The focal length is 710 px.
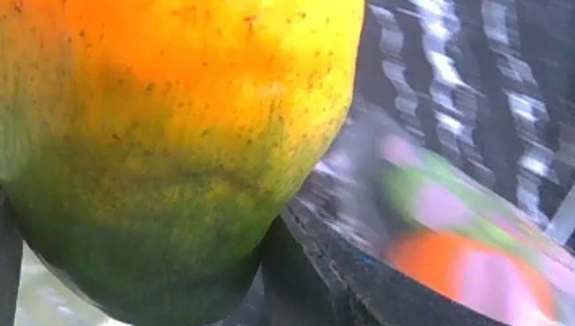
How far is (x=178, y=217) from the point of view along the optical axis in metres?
0.104

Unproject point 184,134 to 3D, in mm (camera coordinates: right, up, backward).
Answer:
(-13, 4, -89)

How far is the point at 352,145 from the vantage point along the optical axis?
1.385 ft

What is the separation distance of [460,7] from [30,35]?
0.415m

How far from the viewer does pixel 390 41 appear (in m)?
0.435

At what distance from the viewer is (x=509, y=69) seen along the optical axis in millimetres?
492

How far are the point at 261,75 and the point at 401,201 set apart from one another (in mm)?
353

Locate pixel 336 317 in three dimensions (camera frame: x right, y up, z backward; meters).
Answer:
(0.005, -0.019, -0.090)

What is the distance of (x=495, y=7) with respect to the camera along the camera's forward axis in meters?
0.484

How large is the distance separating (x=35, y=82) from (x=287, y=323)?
5.9 centimetres

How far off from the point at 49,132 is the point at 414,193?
1.162 feet

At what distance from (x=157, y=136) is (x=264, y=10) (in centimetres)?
2.1

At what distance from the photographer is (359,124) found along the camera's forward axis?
0.424 metres

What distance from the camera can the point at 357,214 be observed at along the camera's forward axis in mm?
427

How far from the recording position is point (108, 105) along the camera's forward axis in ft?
0.282

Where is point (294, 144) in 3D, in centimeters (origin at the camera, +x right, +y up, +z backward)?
(0.0, 0.3, -10.1)

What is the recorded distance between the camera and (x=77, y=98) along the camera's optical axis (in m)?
0.086

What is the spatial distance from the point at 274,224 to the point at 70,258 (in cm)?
3.6
